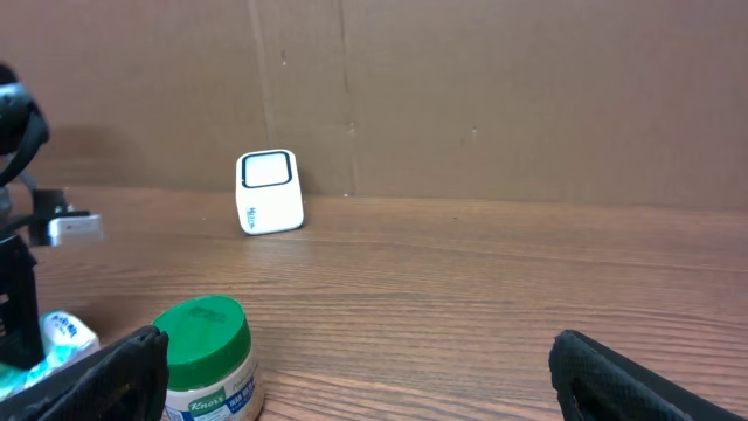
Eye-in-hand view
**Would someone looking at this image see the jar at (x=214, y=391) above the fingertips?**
no

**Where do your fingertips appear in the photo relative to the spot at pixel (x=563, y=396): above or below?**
above

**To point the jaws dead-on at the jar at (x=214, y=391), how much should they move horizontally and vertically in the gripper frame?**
left 4.0 inches; down 5.3 inches

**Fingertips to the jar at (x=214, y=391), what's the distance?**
7.7 inches

